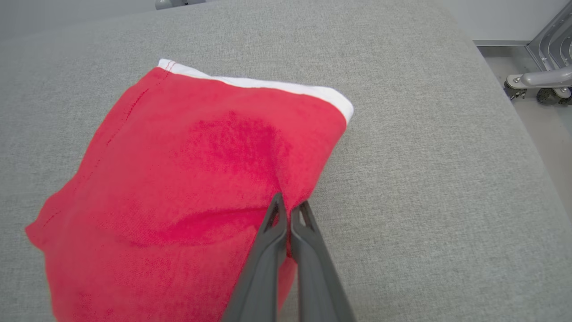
**I need to know: is the surface at [497, 190] nearer the camera than the surface at [489, 102] is? (Y/N)**
Y

**Does the surface at [166, 31] or the surface at [233, 84] sit farther from the camera?**
That's the surface at [166, 31].

**Given 75 millimeters, is the surface at [383, 262] nearer the camera than that? (Y/N)**
N

**Estimate the real-world distance between the surface at [390, 278] and the surface at [426, 215].**
About 48 millimeters apart.

